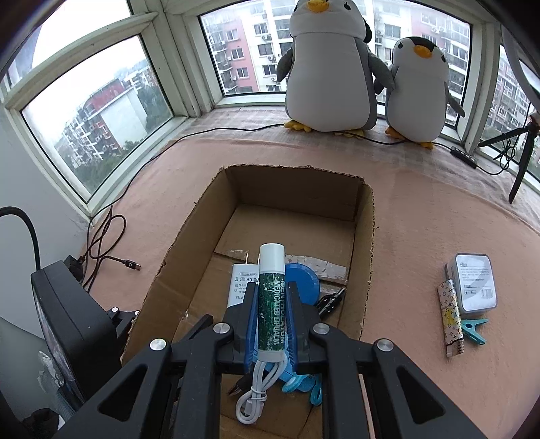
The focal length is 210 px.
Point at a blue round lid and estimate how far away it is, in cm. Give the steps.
Location: (304, 282)
Edge pixels: (289, 263), (317, 300)
Size in the image = √((317 - 289)² + (300 - 263)²) = 46 px
Physical size ≈ 4.4 cm
Depth = focal length × physical size / size in the image = 210 × 4.4 / 46 = 20.1 cm
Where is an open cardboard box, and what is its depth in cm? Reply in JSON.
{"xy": [366, 256], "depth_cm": 15.5}
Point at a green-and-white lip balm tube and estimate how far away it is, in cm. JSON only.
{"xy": [270, 300], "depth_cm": 11.0}
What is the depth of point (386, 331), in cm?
16.3
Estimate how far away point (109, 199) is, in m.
0.361
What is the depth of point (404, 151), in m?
0.298
